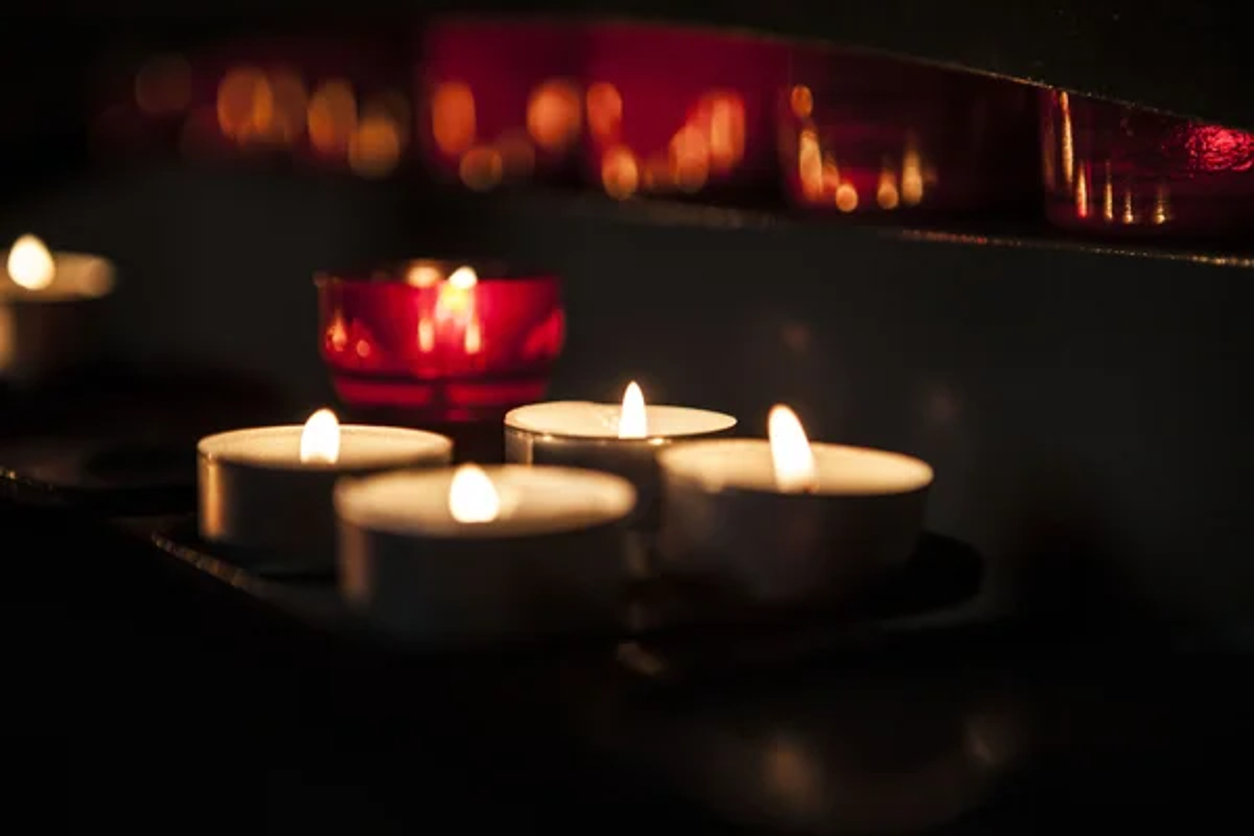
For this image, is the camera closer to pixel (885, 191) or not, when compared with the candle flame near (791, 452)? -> No
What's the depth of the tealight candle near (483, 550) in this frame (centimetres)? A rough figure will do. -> About 36 centimetres
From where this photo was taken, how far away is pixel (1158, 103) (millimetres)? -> About 403 millimetres
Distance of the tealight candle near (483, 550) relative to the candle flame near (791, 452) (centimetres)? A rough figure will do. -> About 6 centimetres
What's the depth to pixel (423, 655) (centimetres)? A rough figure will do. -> About 36 centimetres
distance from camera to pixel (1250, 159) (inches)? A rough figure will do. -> About 16 inches
